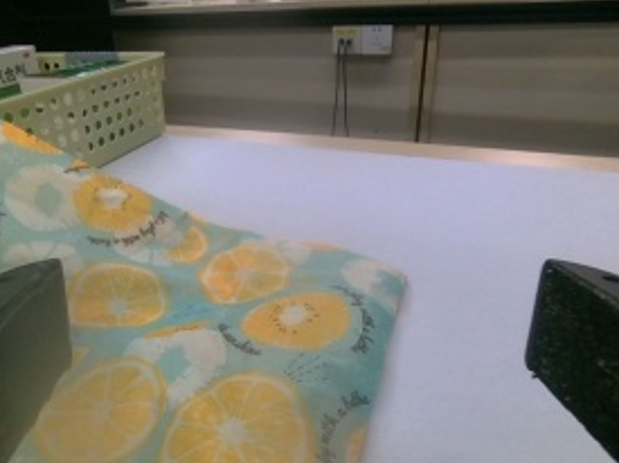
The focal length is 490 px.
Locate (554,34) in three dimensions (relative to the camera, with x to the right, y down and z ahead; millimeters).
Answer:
(540, -438, 1163)

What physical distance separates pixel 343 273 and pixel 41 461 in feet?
0.53

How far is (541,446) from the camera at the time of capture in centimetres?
17.5

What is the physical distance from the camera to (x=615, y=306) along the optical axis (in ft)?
0.26

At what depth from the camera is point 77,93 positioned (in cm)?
39.3

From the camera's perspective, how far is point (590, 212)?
1.092 ft

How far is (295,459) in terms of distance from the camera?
0.15 metres

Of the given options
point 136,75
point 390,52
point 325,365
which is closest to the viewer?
point 325,365

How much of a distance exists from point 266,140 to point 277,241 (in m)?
0.28

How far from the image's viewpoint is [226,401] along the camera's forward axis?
6.94 inches

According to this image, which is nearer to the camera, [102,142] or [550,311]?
[550,311]

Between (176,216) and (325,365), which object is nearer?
(325,365)

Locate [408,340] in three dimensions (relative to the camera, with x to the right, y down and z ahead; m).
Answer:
(0.044, 0.049, 0.224)

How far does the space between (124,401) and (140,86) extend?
1.223 feet

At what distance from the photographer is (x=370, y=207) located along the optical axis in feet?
1.14

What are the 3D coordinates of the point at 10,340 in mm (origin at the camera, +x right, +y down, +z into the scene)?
(-44, 16, 68)

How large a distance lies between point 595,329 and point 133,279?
0.21 m

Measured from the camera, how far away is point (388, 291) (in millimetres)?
245

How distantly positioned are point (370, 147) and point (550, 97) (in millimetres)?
906

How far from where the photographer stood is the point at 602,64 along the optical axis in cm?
117.6

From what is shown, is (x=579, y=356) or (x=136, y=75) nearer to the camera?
(x=579, y=356)

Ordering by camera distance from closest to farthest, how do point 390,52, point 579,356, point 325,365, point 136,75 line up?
1. point 579,356
2. point 325,365
3. point 136,75
4. point 390,52

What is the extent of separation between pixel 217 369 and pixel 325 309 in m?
0.06
